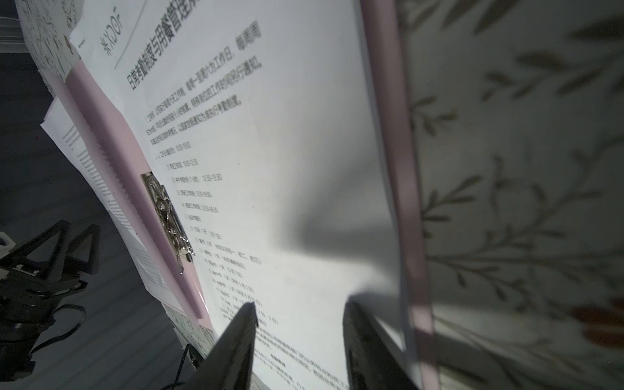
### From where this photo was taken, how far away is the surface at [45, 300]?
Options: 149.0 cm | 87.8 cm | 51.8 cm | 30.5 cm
30.5 cm

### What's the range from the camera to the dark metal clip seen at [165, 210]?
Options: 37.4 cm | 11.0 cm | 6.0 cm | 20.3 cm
20.3 cm

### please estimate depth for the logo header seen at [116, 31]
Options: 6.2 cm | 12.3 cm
12.3 cm

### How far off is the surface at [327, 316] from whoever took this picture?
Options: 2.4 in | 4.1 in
4.1 in

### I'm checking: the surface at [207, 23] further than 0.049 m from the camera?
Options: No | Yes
Yes

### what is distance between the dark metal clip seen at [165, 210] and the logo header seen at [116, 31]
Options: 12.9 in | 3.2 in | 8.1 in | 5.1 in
5.1 in

